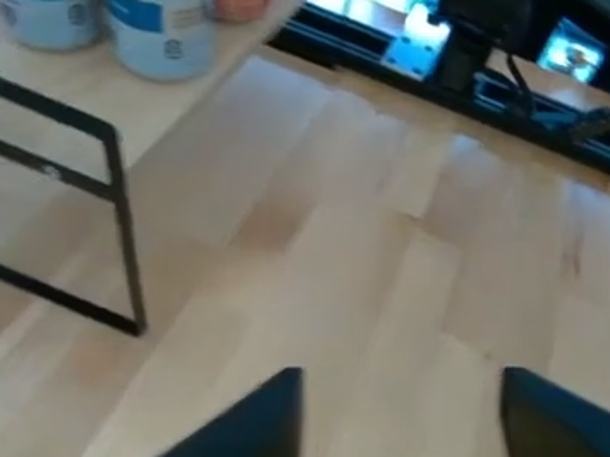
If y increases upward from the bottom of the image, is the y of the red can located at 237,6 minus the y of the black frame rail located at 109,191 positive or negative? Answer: Positive.
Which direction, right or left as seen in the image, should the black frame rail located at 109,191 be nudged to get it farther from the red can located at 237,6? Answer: Left.
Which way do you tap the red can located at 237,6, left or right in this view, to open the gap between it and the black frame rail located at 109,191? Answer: Right.
